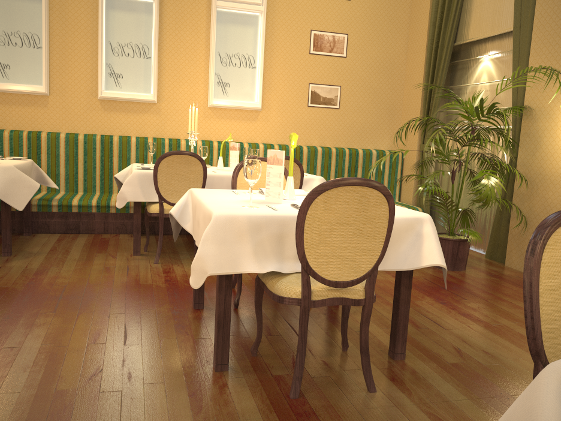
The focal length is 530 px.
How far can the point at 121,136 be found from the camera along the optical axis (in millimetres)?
6158

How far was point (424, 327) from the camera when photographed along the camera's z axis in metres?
3.23

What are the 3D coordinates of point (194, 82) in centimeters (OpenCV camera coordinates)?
(-103, -154, 641)

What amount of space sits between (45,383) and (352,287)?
4.52 feet

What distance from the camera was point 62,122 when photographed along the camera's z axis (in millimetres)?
6080

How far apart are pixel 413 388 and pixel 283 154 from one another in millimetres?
1289

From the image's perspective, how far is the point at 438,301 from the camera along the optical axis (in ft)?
12.5

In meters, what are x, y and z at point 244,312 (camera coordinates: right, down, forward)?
(-0.22, 0.64, 3.33)

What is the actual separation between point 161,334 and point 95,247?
2.33 m

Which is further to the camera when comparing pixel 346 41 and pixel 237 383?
pixel 346 41

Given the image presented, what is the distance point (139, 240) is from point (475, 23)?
4286 mm

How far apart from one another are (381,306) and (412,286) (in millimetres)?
679

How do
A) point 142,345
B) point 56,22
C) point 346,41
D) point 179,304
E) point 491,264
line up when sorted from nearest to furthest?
point 142,345 < point 179,304 < point 491,264 < point 56,22 < point 346,41

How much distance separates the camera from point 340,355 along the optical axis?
2740mm

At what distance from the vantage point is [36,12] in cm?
592

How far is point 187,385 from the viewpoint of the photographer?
232 centimetres

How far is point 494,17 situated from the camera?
5.57 meters

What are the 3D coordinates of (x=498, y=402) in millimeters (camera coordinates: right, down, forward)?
(955, 842, 2319)

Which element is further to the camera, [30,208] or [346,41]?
[346,41]

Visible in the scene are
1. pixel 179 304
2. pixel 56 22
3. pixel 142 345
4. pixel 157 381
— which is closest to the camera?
pixel 157 381

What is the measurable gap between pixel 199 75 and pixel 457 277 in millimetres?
3816

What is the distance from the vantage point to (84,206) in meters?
5.49

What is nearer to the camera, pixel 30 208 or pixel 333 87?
pixel 30 208
